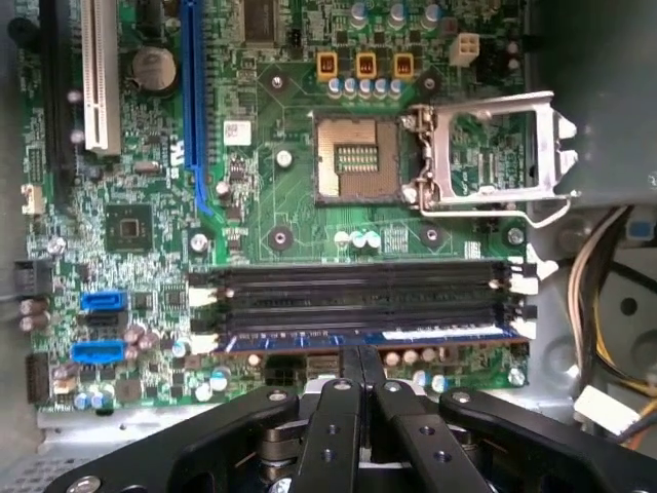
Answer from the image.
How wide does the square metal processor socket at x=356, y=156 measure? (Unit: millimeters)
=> Around 40 millimeters.
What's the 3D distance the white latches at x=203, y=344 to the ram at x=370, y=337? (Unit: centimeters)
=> Around 7.5 centimeters.
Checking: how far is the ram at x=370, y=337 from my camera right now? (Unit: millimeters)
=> Around 186 millimeters.
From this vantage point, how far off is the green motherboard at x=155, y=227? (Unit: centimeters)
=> Around 19.3 centimeters.
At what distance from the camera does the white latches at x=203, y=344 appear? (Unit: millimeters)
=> Around 179 millimeters.
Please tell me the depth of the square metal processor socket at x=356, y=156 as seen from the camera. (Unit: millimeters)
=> Around 198 millimeters.
